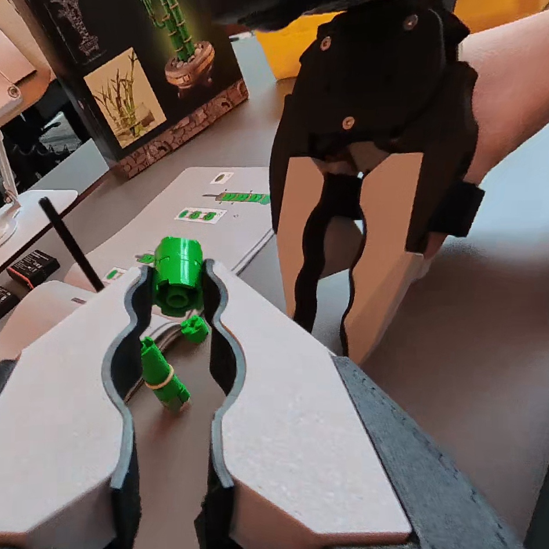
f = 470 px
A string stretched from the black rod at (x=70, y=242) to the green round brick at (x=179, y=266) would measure nine centimetres.
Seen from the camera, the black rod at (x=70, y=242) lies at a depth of twenty centimetres.
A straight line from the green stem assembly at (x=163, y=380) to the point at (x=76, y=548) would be nineteen centimetres long.
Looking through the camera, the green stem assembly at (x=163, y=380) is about twenty-four centimetres away.
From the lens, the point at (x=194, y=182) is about forty-eight centimetres away.
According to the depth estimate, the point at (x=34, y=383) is eight centimetres from the camera.
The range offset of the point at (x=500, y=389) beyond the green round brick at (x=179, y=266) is nine centimetres.
